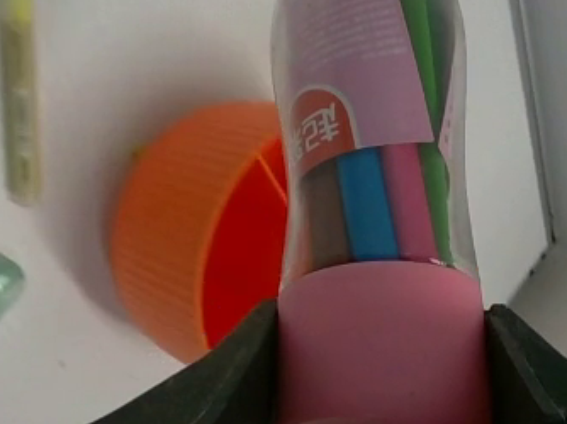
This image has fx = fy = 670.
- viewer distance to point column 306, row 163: 5.5 in
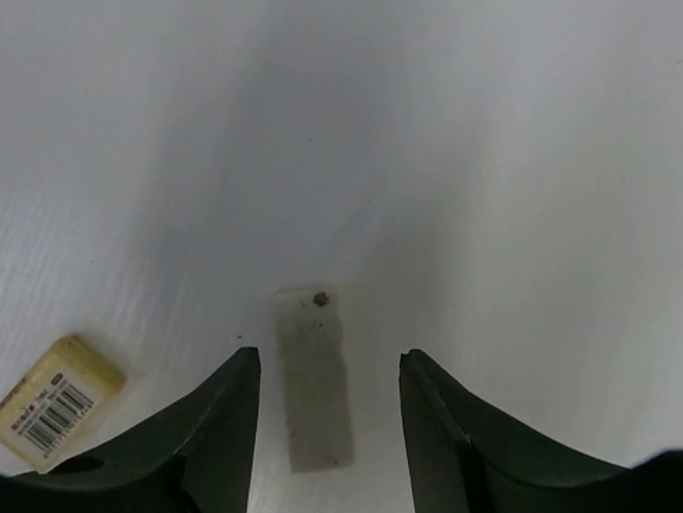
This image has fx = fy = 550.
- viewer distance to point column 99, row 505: 1.9 in
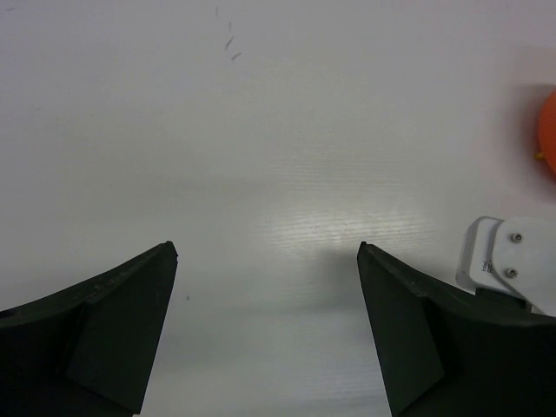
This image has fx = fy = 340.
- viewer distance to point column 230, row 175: 14.0 in
